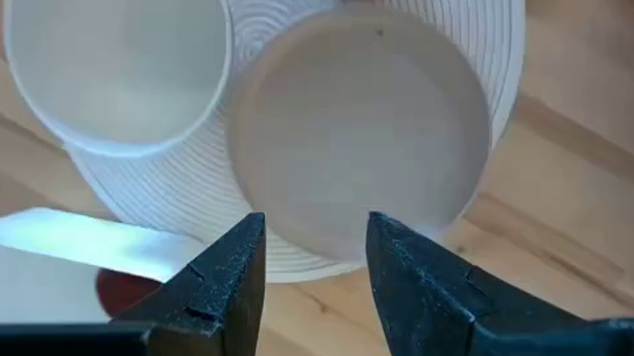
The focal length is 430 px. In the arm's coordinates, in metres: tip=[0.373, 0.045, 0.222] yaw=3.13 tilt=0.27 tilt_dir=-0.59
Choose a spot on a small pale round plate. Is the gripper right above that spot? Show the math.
Small pale round plate: at (360, 125)
Where the gripper would land: (364, 127)
Offset right in the picture ≈ -0.003 m
Offset up in the picture ≈ 0.001 m
Picture right, in the arm's axes = (cos(yaw), sin(yaw)) = (cos(3.13), sin(3.13)) = (-1.000, 0.012)
Picture up, in the arm's axes = (-sin(yaw), cos(yaw)) = (-0.012, -1.000)
Move = offset right · picture right + offset up · picture up = -0.003 · (-1.000, 0.012) + 0.001 · (-0.012, -1.000) = (0.003, -0.001) m
Target = tip + move = (0.373, 0.045) + (0.003, -0.001) = (0.376, 0.044) m
Distance to move = √(0.003² + (-0.001)²) = 0.003 m
Lined up (within 0.02 m)? 0.003 < 0.02, so yes
